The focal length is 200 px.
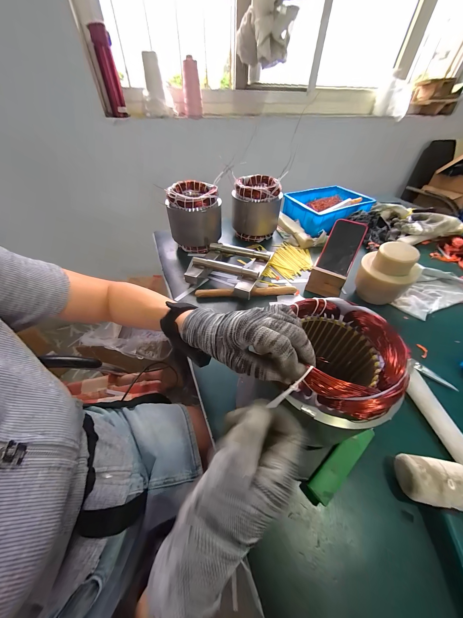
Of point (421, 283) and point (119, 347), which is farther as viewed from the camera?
point (119, 347)

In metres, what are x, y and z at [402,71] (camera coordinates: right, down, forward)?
(0.911, -1.261, 1.086)

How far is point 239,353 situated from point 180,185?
57.7cm

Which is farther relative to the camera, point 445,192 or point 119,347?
point 445,192

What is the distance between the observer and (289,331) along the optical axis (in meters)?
0.192

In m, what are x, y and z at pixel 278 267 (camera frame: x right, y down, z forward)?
(0.136, -0.120, 0.591)

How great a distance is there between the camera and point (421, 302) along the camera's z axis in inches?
19.42

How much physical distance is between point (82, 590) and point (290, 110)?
1.628 meters

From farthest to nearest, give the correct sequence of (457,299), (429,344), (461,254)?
(461,254), (457,299), (429,344)

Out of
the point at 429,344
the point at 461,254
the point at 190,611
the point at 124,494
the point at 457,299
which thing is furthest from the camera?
the point at 461,254

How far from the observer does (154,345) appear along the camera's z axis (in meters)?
0.786

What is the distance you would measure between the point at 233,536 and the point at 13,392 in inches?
8.79

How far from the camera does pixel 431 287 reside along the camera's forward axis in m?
0.525

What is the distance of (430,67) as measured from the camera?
1279mm

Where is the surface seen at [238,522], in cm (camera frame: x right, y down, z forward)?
(0.5, 13.9, 13.3)

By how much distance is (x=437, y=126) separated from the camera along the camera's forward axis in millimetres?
1236

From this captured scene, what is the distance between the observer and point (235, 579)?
0.676 metres

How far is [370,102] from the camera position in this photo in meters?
1.106

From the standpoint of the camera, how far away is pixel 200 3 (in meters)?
0.803

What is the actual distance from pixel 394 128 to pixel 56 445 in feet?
6.800

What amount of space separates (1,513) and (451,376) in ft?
2.016

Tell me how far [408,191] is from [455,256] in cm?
113.2
